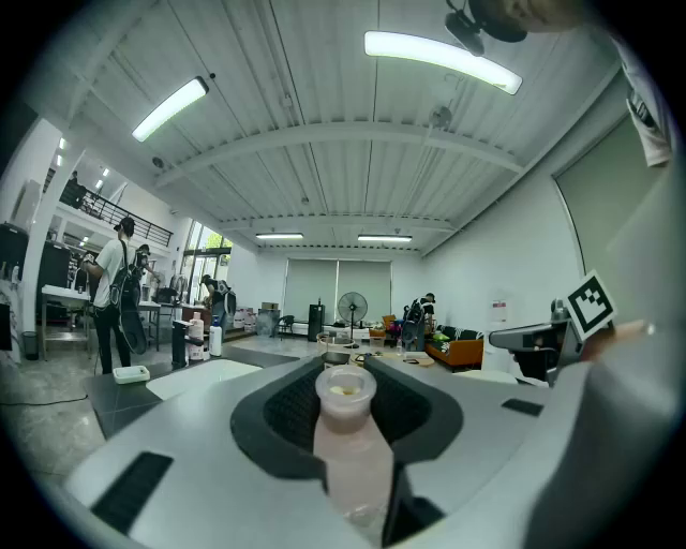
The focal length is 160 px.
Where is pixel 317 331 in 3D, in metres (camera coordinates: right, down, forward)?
(-0.753, 1.734, 4.810)

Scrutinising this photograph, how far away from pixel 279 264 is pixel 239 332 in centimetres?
260.5

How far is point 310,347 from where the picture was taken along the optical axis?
406.6 centimetres

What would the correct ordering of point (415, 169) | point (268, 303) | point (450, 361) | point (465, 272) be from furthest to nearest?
point (268, 303) > point (465, 272) > point (450, 361) > point (415, 169)

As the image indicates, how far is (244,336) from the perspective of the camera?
435.6cm

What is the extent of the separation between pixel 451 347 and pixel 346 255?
400.7 cm

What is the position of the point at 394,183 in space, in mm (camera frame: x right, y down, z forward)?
(855, -1493, 2354)

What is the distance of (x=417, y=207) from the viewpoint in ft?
9.566

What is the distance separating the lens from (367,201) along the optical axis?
2.871 m

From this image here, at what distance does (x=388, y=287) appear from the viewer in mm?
5289

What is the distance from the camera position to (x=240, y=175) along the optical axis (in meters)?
2.169

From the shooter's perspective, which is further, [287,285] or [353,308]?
[287,285]

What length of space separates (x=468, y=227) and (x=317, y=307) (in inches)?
179.70

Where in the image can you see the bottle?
[346, 426]

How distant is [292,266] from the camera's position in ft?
18.501

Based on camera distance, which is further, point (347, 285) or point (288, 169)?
point (347, 285)

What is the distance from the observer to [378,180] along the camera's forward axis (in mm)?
2323

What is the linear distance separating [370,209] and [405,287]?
9.873 feet
